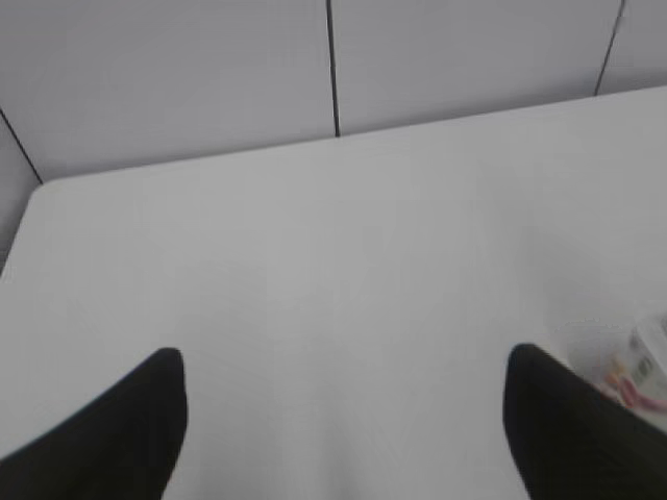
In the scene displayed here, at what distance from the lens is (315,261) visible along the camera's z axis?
511 millimetres

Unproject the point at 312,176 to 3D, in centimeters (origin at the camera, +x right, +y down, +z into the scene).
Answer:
(-2.6, -6.8, 61.3)

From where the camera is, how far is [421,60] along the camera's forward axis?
0.635 m

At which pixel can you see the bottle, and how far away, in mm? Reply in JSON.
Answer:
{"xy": [645, 366], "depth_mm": 342}

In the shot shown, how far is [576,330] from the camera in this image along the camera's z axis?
43.3 cm

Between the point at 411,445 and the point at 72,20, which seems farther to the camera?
the point at 72,20

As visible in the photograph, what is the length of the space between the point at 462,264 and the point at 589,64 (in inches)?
14.76

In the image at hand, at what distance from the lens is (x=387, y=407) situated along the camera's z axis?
39.4 centimetres

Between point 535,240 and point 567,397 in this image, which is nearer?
point 567,397

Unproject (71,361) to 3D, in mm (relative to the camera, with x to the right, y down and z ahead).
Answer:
(-226, 111, 446)

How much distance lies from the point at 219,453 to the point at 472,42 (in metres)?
0.532

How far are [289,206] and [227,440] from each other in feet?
0.874

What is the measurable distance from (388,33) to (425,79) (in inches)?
3.24

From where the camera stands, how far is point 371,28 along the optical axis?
59.7 cm

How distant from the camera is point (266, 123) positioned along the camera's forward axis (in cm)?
65.7

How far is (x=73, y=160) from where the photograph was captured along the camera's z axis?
646 millimetres

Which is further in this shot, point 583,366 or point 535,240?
point 535,240

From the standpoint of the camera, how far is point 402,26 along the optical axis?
23.62 inches
